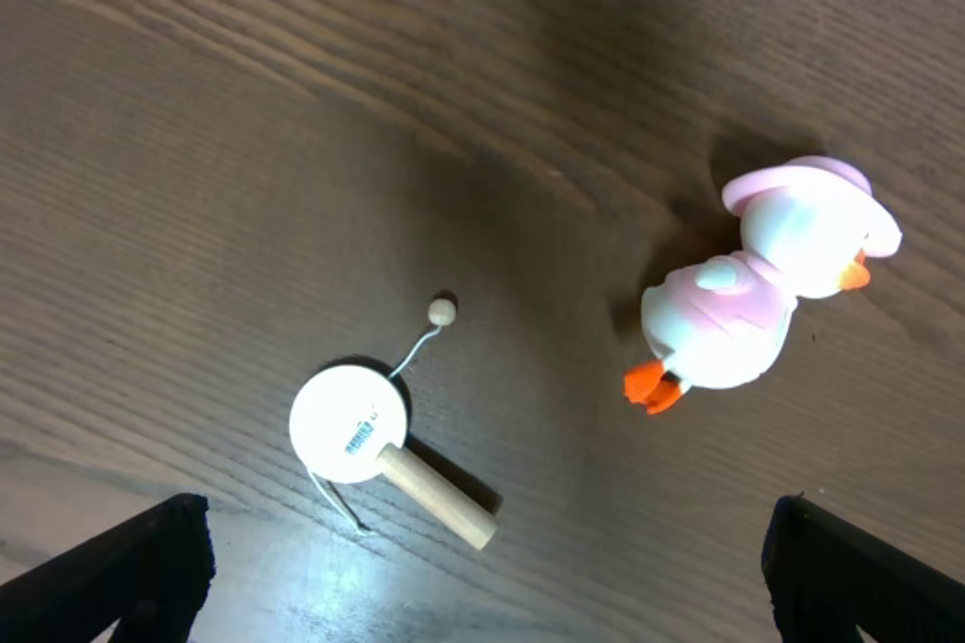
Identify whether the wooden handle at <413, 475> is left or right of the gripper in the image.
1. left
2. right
1.
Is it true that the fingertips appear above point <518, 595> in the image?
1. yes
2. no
1.
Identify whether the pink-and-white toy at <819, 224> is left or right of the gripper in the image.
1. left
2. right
2.
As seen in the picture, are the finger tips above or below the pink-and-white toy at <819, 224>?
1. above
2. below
2.
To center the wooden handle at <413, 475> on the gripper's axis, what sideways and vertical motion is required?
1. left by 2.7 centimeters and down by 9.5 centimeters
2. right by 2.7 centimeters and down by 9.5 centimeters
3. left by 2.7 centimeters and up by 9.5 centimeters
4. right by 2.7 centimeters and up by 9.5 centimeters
1.
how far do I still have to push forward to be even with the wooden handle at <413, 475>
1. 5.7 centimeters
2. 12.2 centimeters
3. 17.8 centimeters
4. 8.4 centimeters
2.
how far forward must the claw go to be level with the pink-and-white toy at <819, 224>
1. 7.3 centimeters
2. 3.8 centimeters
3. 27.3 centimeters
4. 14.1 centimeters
4.
